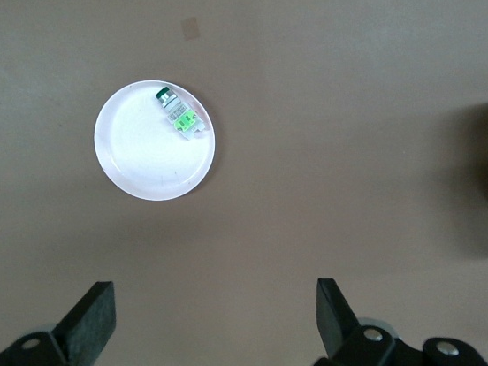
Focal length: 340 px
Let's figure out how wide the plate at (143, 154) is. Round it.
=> Best guess: 19 cm.
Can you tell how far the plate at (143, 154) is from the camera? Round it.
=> That's 54 cm.
